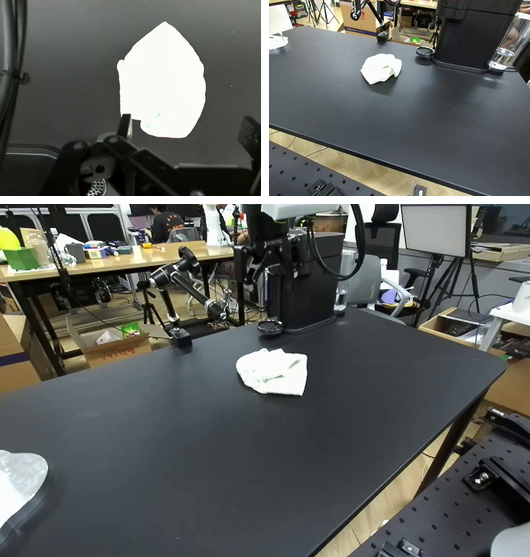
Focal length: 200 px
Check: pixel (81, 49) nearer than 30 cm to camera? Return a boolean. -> false
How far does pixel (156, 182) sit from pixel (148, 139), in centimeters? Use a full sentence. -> From pixel (148, 139) to pixel (156, 182) it is 34.1 cm.
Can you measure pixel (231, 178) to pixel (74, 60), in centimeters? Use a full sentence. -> The distance from pixel (231, 178) to pixel (74, 60) is 35.5 cm.
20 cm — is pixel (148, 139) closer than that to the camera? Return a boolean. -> false
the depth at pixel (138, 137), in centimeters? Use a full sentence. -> Pixel (138, 137) has a depth from the camera of 41.5 cm.
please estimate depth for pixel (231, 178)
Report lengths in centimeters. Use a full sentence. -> The camera sees pixel (231, 178) at a depth of 8.5 cm.
